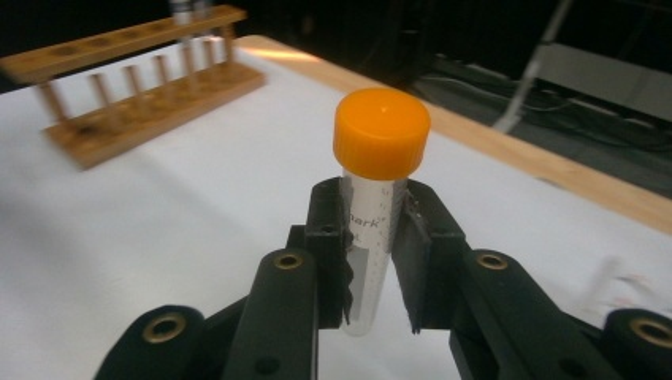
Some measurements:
(1) Say the depth of the spot at [73, 146]. (in inches) Number only.
Solution: 12.6
(2) Find the depth of the spot at [644, 138]. (in inches) Number only.
Solution: 64.9
(3) Is the spot at [411, 49] farther from the camera than the spot at [54, 116], or is it the other way around?
Solution: spot at [411, 49]
(4) Pick the farther one: the spot at [297, 19] or the spot at [289, 132].
Solution: spot at [297, 19]
(5) The spot at [22, 163]: more than 7 in from the lens or not? Return a boolean.
Solution: true
